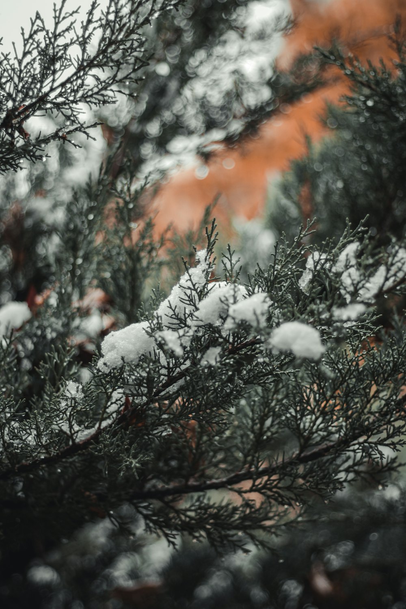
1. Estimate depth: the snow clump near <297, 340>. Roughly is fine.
31 cm
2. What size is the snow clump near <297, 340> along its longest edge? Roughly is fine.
3 cm
